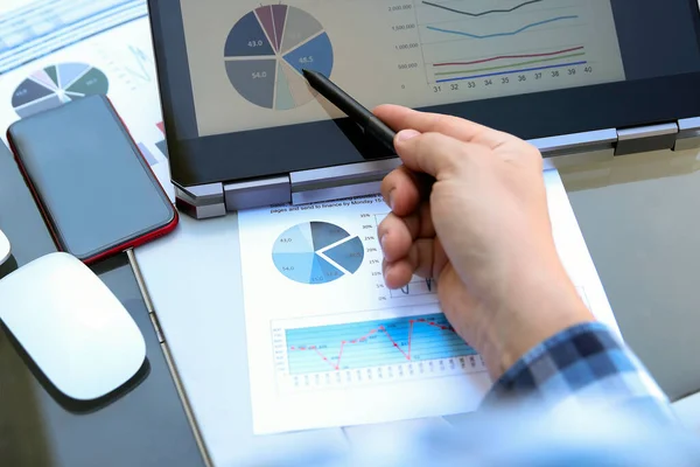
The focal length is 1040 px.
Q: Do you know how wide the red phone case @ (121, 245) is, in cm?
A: 8.1 centimetres
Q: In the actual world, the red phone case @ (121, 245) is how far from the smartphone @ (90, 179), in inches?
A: 1.9 inches
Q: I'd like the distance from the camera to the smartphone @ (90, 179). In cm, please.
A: 64.1 centimetres
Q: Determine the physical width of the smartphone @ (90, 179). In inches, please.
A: 2.8 inches
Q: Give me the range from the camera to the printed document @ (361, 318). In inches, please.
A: 23.9 inches
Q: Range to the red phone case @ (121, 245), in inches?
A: 24.7 inches
